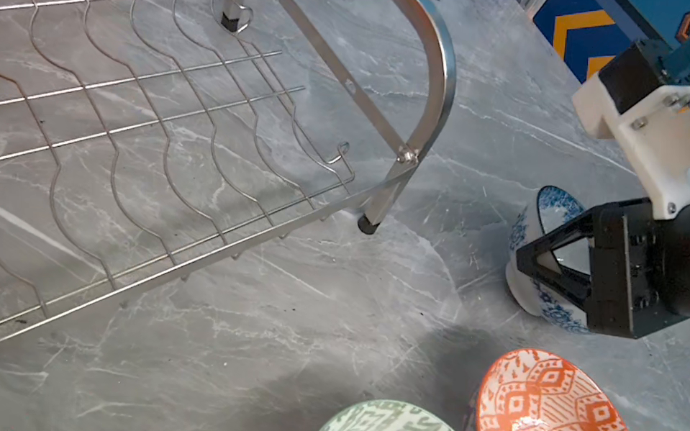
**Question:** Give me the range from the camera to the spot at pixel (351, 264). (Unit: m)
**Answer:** 0.372 meters

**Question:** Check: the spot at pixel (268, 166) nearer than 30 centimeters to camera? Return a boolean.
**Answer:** false

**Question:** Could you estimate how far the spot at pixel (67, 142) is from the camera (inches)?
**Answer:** 13.0 inches

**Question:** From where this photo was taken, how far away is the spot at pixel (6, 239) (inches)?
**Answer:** 10.9 inches

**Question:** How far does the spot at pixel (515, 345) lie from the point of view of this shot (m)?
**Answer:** 0.393 meters

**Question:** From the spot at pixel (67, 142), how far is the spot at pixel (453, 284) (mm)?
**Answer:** 309 millimeters

